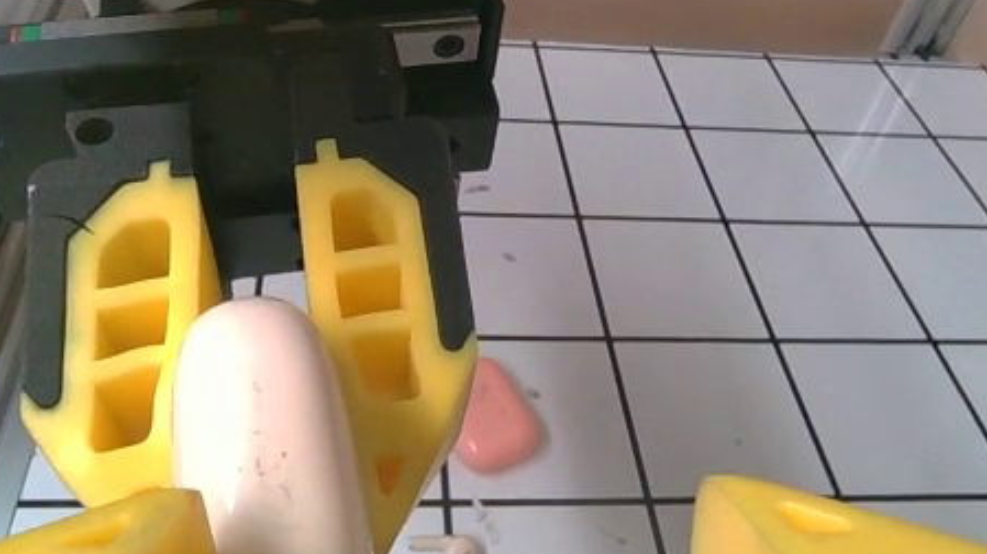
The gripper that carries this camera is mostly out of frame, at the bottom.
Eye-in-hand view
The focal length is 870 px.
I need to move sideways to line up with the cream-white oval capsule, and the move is 20 millimetres left.
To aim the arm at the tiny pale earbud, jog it 12 millimetres right and 238 millimetres down.
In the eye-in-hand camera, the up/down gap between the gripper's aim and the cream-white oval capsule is 5 millimetres up.
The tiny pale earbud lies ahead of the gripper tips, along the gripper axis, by 211 millimetres.
